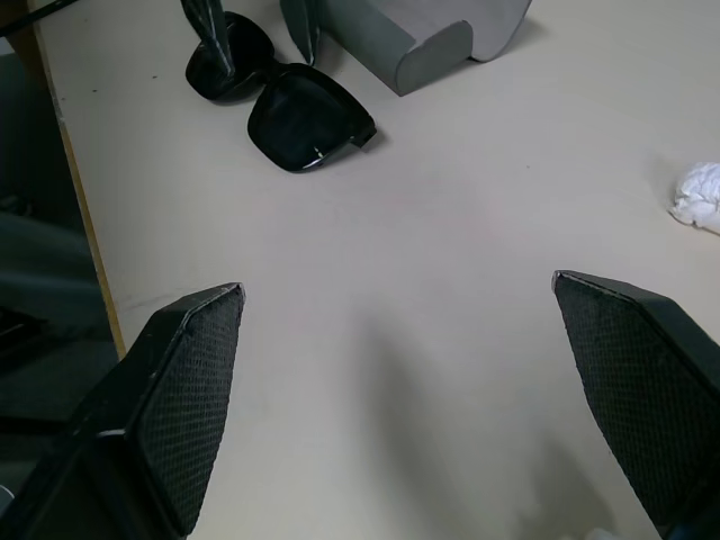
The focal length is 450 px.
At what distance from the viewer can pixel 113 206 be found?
226mm

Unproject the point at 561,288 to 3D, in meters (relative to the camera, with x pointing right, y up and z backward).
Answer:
(0.045, -0.004, -0.097)

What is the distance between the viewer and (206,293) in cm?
8.7

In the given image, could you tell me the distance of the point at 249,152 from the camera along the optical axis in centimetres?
24.4

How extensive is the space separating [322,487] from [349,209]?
126 mm

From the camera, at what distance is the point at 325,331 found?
0.183 metres

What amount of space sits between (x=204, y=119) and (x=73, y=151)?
0.243 ft

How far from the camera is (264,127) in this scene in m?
0.240

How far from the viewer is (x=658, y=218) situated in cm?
21.5

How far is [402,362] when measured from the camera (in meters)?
0.175

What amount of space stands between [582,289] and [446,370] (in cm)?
9.0

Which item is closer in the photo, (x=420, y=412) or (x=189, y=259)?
(x=420, y=412)

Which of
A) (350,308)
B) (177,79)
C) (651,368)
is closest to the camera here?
(651,368)

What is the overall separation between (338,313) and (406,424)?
2.08 inches

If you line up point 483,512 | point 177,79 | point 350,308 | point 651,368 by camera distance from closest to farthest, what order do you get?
point 651,368 < point 483,512 < point 350,308 < point 177,79

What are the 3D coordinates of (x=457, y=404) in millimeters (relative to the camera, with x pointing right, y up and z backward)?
(37, -50, -164)

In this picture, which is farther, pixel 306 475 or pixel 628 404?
pixel 306 475

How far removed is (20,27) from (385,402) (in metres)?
0.371

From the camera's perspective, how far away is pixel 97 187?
0.765ft

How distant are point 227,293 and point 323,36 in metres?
0.266

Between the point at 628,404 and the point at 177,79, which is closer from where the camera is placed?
the point at 628,404

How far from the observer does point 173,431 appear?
6.3cm

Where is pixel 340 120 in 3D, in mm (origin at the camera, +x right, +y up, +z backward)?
(-8, 77, -232)
